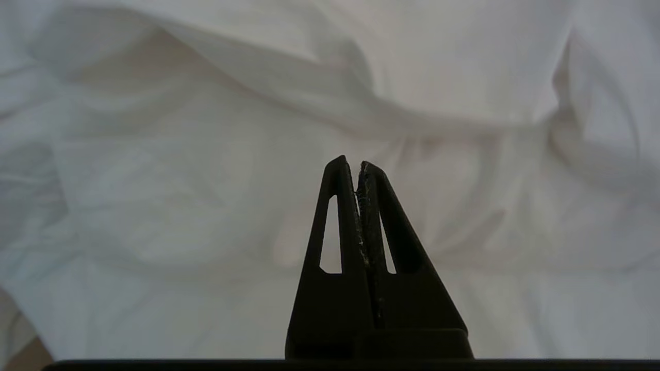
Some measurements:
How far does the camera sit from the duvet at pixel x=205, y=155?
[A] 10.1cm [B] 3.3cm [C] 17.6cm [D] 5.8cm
[C]
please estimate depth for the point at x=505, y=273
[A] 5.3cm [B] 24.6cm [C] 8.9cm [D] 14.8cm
[B]
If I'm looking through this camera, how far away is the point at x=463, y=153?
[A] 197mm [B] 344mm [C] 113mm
[A]
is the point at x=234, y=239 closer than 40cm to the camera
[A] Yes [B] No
[A]
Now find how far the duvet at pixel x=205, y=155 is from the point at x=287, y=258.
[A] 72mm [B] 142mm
[A]
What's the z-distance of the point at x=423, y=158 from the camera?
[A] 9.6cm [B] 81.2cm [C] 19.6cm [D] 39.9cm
[C]
